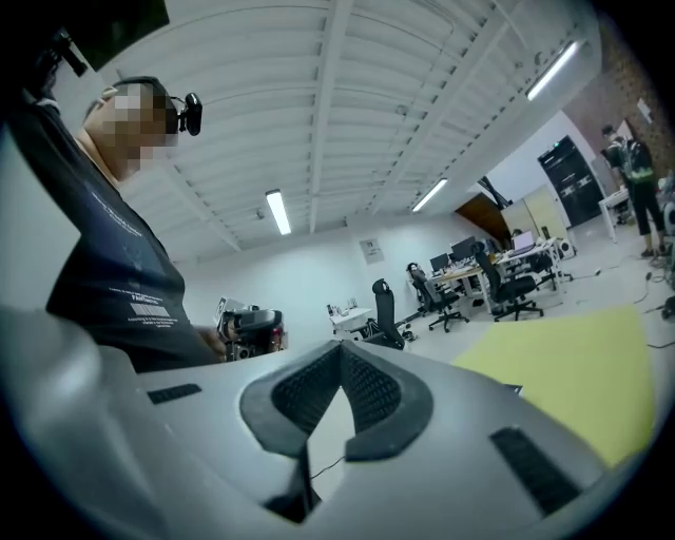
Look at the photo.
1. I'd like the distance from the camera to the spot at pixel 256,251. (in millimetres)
approx. 3444 mm
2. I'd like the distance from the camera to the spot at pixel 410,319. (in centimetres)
approx. 347.3 cm
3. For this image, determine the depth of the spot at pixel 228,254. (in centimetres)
approx. 331.3 cm
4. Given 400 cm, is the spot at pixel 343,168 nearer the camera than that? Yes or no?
yes
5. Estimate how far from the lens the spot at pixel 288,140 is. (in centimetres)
approx. 153.5 cm
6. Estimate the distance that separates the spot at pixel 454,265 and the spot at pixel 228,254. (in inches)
approx. 197.7 in
